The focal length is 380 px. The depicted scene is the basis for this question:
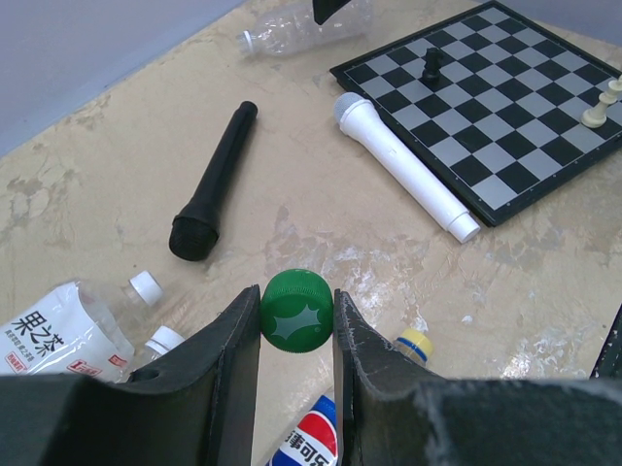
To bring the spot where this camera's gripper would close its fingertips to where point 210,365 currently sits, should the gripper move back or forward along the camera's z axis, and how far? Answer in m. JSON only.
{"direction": "back", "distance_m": 0.070}

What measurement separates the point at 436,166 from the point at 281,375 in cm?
28.0

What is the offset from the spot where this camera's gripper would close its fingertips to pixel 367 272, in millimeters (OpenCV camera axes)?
(60, 13, 241)

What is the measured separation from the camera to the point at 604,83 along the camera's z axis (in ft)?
1.61

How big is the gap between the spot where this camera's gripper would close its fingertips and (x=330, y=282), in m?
0.24

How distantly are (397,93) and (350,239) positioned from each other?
0.22 metres

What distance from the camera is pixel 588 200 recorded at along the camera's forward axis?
0.42 metres

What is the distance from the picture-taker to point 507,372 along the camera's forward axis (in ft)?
1.09

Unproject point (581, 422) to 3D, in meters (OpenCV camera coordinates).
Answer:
(0.022, 0.016, 0.031)

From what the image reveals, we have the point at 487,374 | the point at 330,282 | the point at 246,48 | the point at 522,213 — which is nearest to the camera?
the point at 487,374

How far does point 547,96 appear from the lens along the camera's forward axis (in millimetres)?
483

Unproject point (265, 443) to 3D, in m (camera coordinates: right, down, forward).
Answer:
(-0.043, 0.172, 0.313)

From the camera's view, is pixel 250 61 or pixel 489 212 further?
pixel 250 61

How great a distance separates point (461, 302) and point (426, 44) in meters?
0.40

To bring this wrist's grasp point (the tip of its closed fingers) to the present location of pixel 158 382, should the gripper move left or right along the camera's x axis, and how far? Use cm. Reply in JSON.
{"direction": "left", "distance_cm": 2.0}

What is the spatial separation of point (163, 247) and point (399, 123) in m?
0.32

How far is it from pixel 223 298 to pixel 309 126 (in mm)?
256

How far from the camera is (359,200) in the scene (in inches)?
17.23

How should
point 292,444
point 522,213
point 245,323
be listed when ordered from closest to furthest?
1. point 245,323
2. point 292,444
3. point 522,213

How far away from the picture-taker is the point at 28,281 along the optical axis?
15.92 inches

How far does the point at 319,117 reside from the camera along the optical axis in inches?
20.18

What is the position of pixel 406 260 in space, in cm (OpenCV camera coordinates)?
(9.3, 2.6, 39.4)

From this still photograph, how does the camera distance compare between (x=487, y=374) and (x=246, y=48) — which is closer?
(x=487, y=374)

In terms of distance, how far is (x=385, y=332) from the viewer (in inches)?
14.02

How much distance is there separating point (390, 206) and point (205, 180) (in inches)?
8.22

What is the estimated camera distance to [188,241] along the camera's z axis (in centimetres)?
37.6

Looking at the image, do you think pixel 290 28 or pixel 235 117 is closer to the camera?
pixel 235 117
